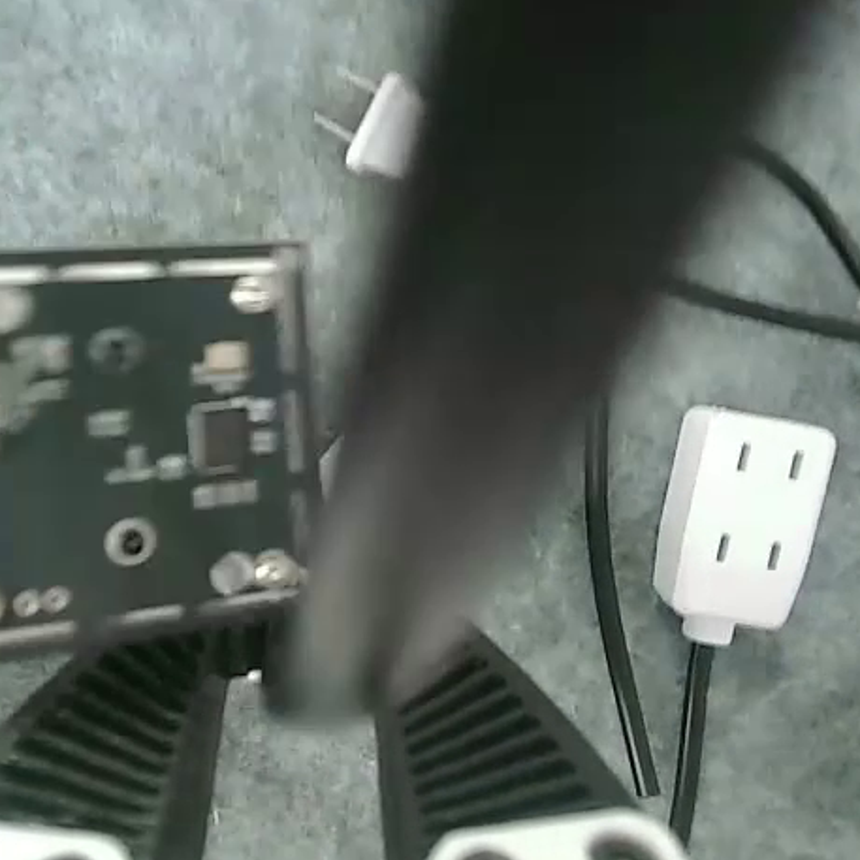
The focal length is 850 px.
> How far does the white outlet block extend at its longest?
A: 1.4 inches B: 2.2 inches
B
